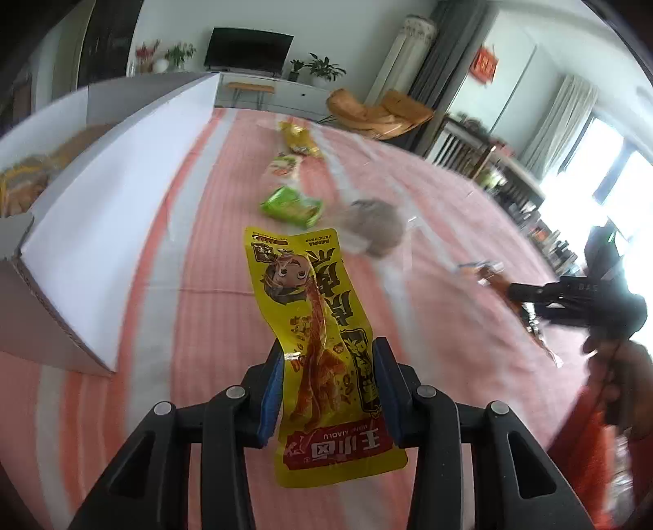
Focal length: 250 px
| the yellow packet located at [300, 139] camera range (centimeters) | 35.6 |
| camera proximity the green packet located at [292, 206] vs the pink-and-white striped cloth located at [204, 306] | pink-and-white striped cloth |
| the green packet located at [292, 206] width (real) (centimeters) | 5.5 |
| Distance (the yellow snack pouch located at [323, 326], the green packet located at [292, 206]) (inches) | 6.3 |
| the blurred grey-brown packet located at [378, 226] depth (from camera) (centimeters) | 25.2 |
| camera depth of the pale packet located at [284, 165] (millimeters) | 284 |
